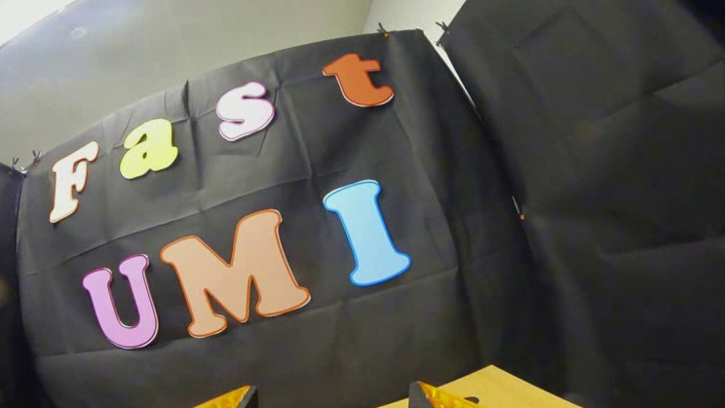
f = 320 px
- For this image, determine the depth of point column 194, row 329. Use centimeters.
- I'd say 68.1 centimeters.
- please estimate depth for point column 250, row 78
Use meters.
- Looks like 0.995 meters.
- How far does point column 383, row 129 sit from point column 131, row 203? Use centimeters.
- About 81.0 centimeters apart.
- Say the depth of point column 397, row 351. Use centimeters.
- It's 73.1 centimeters away.
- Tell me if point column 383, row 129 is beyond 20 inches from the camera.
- Yes
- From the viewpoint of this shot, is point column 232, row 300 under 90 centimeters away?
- Yes
